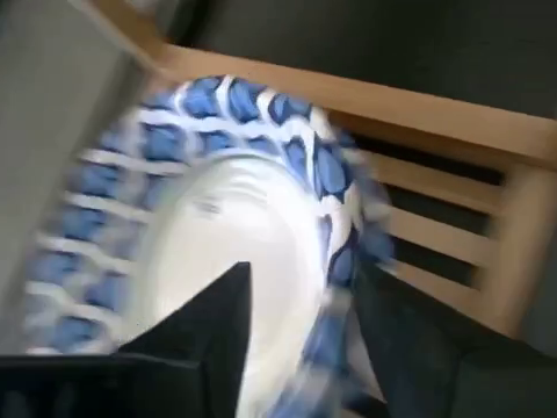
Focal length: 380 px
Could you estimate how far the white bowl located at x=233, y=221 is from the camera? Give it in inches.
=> That's 8.2 inches.
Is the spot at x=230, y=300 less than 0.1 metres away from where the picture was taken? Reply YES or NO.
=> YES
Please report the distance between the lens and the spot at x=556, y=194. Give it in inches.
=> Estimated at 6.8 inches.
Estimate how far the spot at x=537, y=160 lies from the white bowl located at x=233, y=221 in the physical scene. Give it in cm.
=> Estimated: 14.9 centimetres.
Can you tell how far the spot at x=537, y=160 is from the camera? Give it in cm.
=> The spot at x=537, y=160 sits about 17.0 centimetres away.
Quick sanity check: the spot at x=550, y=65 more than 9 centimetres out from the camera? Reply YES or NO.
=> YES
